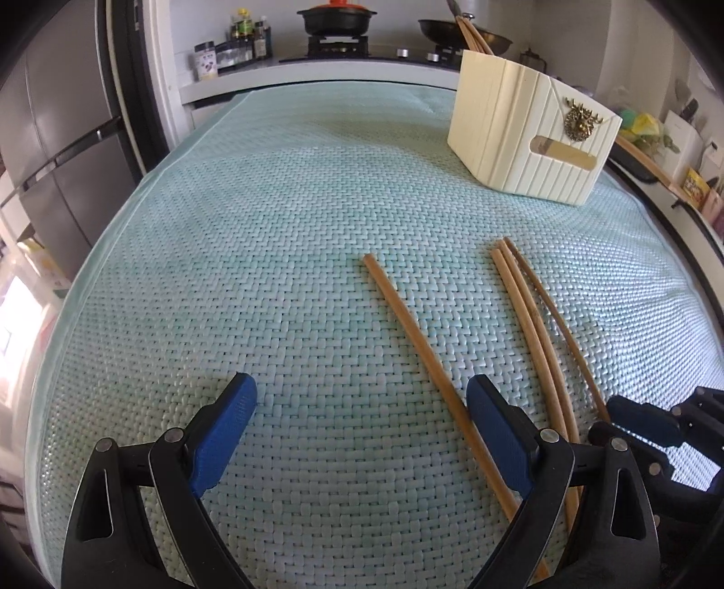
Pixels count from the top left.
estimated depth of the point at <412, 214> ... 19.3 centimetres
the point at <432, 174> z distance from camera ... 23.4 centimetres
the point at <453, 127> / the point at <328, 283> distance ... 24.5 centimetres
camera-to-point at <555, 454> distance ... 5.6 centimetres
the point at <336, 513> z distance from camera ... 8.5 centimetres
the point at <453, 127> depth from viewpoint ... 25.9 centimetres
